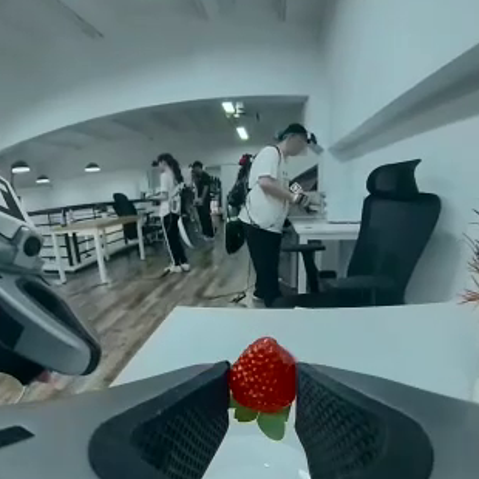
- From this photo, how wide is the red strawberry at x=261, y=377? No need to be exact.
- 29 mm
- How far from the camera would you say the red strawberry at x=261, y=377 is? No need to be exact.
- 92 mm
